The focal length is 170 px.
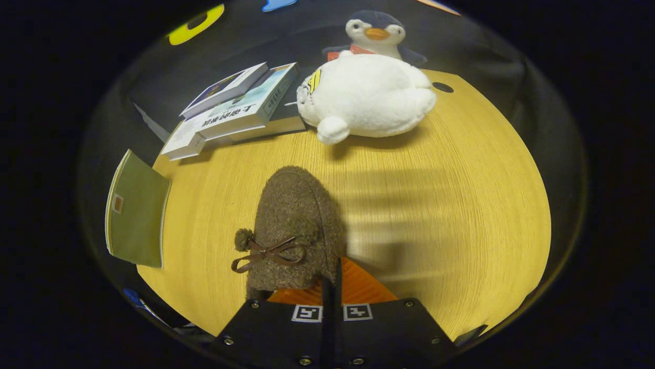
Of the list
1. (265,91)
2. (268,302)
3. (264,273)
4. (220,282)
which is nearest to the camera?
(268,302)

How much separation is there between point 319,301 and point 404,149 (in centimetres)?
23.5

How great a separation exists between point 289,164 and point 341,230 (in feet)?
0.452

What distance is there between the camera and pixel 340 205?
20.9 cm

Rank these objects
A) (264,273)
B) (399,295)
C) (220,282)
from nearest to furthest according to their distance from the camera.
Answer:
(264,273)
(399,295)
(220,282)

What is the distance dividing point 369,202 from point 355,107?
5.01 inches

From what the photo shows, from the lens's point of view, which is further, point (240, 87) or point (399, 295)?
point (240, 87)

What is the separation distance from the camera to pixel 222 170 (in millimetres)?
287

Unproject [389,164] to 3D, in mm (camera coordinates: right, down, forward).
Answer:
(83, -31, 223)

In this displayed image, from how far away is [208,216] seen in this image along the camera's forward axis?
0.244 meters

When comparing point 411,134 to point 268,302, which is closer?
point 268,302

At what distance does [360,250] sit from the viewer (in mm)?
178

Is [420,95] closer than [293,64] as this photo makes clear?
Yes

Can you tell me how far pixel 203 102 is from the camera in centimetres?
28.3

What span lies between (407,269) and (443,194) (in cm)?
11.6

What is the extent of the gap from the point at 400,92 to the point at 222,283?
0.380 meters

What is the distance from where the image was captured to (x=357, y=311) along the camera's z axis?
5.9cm

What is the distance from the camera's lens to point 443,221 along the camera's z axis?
0.171 meters

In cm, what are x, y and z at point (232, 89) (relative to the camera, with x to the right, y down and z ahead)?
(-19.6, -22.5, 26.3)

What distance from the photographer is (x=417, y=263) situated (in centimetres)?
15.6

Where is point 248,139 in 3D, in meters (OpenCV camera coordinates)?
(-0.155, -0.103, 0.305)

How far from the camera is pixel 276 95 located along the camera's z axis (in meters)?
0.267

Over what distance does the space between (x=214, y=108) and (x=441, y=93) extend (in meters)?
0.526
